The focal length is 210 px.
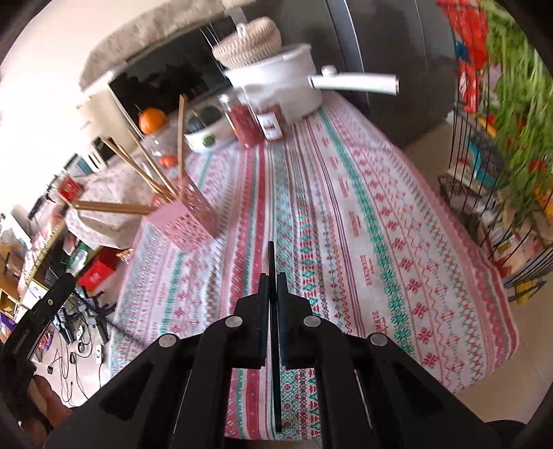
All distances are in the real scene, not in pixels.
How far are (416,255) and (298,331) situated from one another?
0.679ft

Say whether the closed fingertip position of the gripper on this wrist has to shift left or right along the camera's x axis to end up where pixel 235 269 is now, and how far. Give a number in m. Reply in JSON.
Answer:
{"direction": "left", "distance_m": 0.053}

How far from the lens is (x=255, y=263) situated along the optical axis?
0.283m

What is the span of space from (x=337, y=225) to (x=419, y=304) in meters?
0.147

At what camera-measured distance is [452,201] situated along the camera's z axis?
30.7 centimetres

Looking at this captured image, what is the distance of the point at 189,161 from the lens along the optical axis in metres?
0.554

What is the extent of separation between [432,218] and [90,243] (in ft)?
3.547

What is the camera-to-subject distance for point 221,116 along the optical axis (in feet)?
1.664

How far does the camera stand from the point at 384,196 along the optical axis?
0.907 ft

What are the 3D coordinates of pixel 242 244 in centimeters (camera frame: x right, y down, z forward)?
(-4.6, 2.4, 31.4)

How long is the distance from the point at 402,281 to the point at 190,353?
21.7 cm

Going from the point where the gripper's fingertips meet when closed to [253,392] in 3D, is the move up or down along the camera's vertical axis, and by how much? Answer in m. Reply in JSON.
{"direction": "down", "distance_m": 0.137}

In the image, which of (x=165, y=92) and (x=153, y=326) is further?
(x=165, y=92)

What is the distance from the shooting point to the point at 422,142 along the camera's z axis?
2.336ft

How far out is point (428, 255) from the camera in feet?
0.648

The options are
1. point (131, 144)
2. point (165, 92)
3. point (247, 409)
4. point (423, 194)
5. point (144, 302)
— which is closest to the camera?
point (247, 409)

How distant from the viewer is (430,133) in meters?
0.730

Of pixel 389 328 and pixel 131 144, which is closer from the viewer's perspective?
pixel 389 328

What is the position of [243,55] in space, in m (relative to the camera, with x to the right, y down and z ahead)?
(-0.062, -0.373, 0.343)

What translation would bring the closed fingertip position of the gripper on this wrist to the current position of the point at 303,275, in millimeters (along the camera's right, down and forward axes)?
(36, 20, 119)

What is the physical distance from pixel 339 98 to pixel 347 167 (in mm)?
324

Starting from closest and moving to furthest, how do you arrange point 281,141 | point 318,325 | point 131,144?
point 318,325 → point 281,141 → point 131,144

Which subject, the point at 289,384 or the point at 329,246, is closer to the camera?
the point at 289,384

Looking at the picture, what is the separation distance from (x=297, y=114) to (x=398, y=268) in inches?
16.62

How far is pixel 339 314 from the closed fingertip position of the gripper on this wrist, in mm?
110

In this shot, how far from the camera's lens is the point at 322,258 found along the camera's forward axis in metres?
0.255

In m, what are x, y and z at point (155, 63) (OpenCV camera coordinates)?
(-0.358, -0.502, 0.425)
